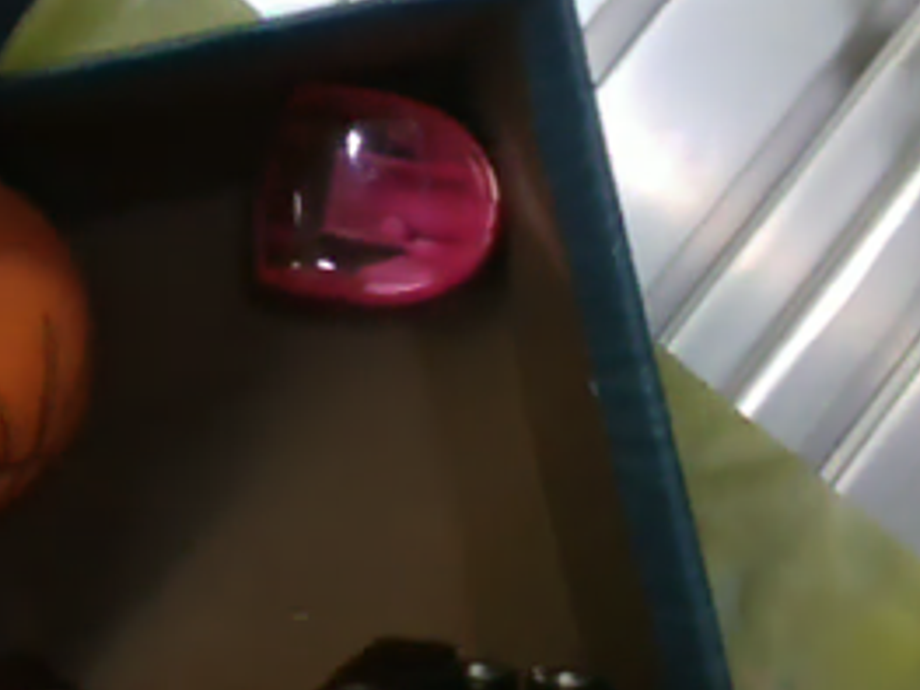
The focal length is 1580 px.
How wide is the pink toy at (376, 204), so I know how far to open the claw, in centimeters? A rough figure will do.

roughly 4 centimeters

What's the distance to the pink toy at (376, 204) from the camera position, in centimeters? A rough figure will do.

roughly 27 centimeters

